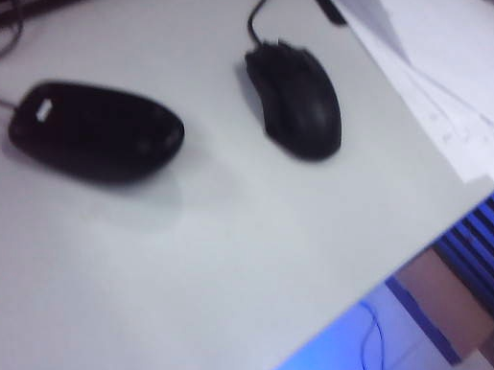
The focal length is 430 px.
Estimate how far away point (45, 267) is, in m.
0.260
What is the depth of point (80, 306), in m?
0.255
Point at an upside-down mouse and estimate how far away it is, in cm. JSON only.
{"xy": [97, 131], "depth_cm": 27.2}
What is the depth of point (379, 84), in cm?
42.2
